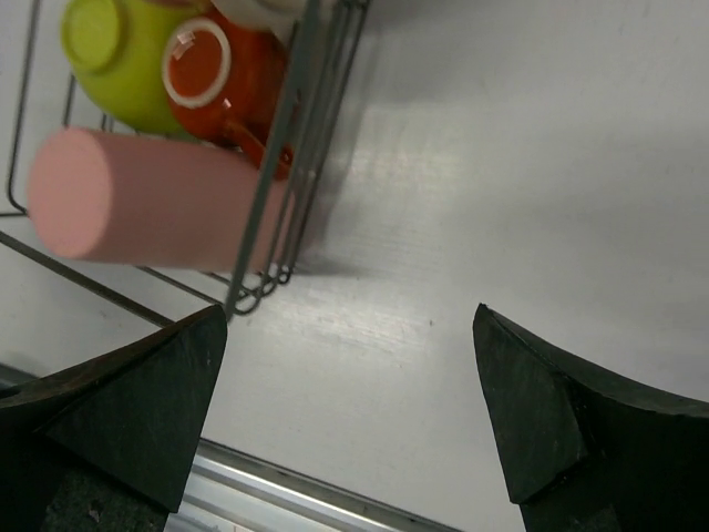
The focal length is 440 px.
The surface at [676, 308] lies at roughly 9 in from the camera.
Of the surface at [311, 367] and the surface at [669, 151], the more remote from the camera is the surface at [311, 367].
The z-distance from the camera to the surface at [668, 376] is 9 in.
